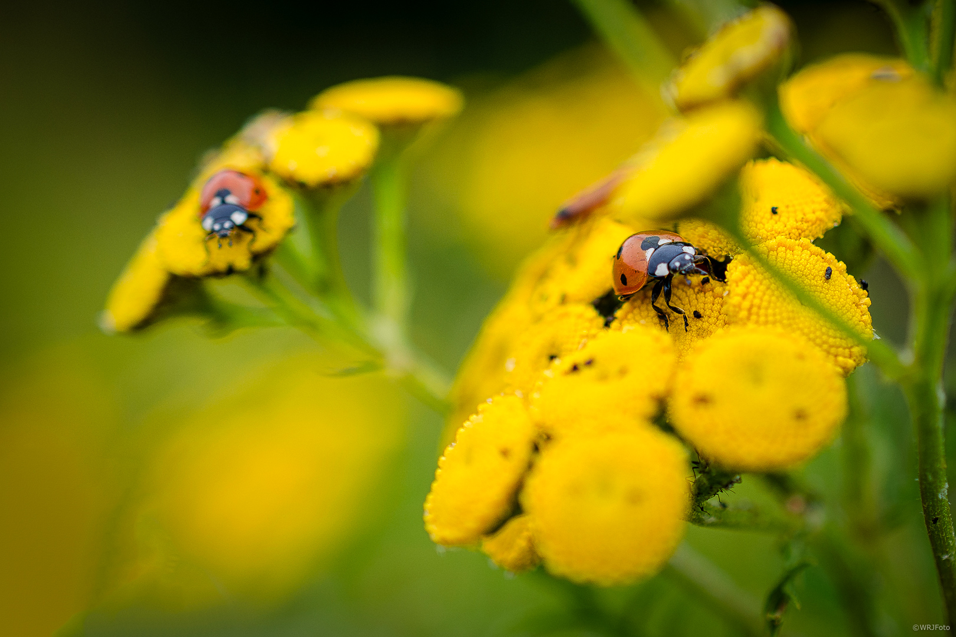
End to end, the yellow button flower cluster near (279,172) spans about 34 millimetres.
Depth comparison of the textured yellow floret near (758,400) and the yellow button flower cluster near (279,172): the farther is the yellow button flower cluster.
